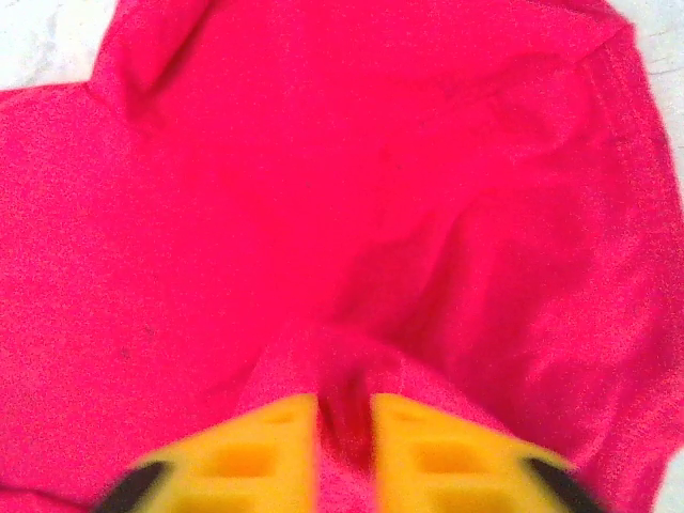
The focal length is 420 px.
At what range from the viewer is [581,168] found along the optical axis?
16.0 cm

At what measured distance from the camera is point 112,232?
212 millimetres

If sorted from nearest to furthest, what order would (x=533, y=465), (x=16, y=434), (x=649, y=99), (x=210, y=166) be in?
(x=533, y=465), (x=649, y=99), (x=210, y=166), (x=16, y=434)

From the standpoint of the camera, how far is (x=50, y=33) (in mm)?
203

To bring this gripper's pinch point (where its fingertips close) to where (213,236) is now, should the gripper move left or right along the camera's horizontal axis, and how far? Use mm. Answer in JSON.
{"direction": "left", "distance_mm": 61}

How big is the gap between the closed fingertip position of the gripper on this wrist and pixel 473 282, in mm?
99

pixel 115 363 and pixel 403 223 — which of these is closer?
pixel 403 223

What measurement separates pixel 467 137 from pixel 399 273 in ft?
0.20

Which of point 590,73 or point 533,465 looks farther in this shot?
point 590,73

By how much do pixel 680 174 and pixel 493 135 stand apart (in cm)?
6.8

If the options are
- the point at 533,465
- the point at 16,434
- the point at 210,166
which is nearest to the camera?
the point at 533,465

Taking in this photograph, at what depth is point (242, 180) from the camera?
19.2 cm

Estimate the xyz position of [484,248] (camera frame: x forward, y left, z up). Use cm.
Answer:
(16.9, -5.9, 0.4)

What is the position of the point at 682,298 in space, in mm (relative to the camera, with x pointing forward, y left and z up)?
(160, -133, -16)

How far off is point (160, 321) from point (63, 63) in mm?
136

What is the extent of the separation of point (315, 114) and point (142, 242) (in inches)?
4.22

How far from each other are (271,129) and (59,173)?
0.389 feet

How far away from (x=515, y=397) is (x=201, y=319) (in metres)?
0.15

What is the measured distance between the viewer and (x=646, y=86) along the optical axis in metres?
0.15

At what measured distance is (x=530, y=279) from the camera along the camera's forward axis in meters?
0.17

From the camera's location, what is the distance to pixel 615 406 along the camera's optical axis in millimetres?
166

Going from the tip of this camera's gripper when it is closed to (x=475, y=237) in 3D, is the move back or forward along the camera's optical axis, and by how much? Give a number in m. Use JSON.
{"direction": "forward", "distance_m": 0.076}

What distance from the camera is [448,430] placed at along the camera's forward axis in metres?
0.07

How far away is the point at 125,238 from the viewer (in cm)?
21.1

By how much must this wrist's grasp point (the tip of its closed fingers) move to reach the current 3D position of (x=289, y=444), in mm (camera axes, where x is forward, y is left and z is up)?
(-24, 9, 4)

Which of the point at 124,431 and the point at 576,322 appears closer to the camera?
the point at 576,322

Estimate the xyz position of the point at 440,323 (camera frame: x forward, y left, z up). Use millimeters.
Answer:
(177, -44, -28)
